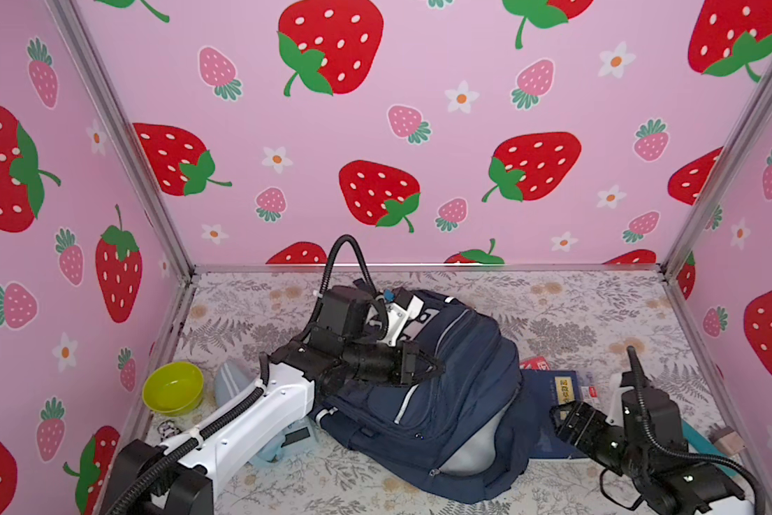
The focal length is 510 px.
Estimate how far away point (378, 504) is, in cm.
88.1
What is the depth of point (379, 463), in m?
0.892
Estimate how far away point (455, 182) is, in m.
1.111
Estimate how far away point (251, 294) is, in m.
1.195
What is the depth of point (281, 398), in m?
0.565
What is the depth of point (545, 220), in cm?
117.8
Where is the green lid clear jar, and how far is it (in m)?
(173, 393), 1.009 m
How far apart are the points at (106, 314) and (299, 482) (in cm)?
48.4
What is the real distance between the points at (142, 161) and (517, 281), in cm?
85.7
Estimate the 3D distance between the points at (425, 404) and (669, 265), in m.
0.824
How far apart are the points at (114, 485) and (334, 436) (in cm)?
48.2
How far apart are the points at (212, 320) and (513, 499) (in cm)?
74.0
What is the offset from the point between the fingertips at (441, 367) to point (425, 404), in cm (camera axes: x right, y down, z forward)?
-2.5, 5.7, -0.9
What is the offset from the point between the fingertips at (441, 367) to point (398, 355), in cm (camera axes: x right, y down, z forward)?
-6.6, -2.5, -8.0
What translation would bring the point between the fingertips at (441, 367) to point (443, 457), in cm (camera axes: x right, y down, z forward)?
0.5, 14.3, 0.7
